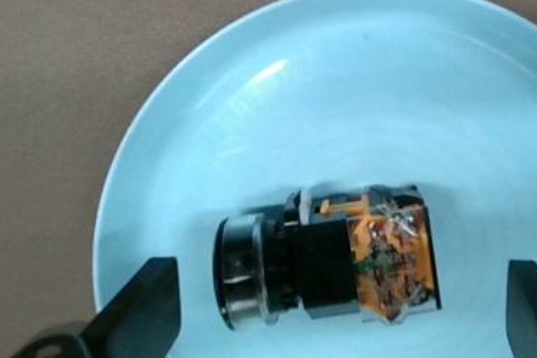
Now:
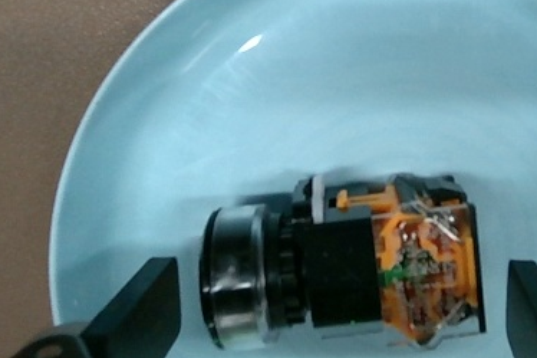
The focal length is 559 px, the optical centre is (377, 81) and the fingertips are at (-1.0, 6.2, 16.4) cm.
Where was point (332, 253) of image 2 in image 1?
[316, 249]
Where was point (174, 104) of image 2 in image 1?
[189, 135]
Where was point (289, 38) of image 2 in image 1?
[279, 78]
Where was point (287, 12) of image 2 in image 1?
[277, 58]
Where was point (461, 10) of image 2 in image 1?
[416, 51]
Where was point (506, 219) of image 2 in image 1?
[460, 218]
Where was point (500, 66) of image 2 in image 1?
[450, 95]
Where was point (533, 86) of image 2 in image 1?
[477, 111]
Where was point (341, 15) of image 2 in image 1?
[320, 59]
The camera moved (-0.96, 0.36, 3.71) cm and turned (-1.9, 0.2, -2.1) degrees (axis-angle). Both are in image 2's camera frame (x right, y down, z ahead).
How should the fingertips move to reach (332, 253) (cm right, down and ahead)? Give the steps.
In image 1: (316, 249)
Lens distortion: small
With the camera's turn undone = (316, 249) rotated by (1.9, -0.2, 2.1) degrees = (309, 227)
Shift in y = 227 - 253 = -26 px
Pixels from centre = 227 - 81 = 146 px
Depth = (focal length * move down - pixels from centre * move ahead) / shift = (559 * 0.36 - 146 * 3.71) / (-26) = (201.24 - 541.66) / (-26) = -340.42 / (-26) = 13.1 cm
Right of the camera = (x - centre x) * depth / focal length = (332 - 377) * 13.1 / 559 = -1.1 cm
Down from the camera = (y - centre y) * depth / focal length = (253 - 81) * 13.1 / 559 = 4.0 cm
From the fingertips = (right, down, depth) - fingertips = (-1.1, 4.0, 13.1) - (-1.0, 6.2, 16.4) = (-0.1, -2.2, -3.3) cm
Between the fingers? no
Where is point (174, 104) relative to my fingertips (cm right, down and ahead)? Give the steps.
In image 1: (189, 135)
Lens distortion: small
With the camera's turn undone = (189, 135) rotated by (1.9, -0.2, 2.1) degrees = (186, 109)
Shift in x = 186 - 174 = 12 px
Pixels from centre = 186 - 377 = -191 px
Depth = (focal length * move right - pixels from centre * move ahead) / shift = (559 * (-0.96) - (-191) * 3.71) / 12 = (-536.64 - (-708.61)) / 12 = 171.97 / 12 = 14.3 cm
Right of the camera = (x - centre x) * depth / focal length = (174 - 377) * 14.3 / 559 = -5.2 cm
Down from the camera = (y - centre y) * depth / focal length = (104 - 81) * 14.3 / 559 = 0.6 cm
From the fingertips = (right, down, depth) - fingertips = (-5.2, 0.6, 14.3) - (-1.0, 6.2, 16.4) = (-4.2, -5.6, -2.1) cm
Between the fingers? no
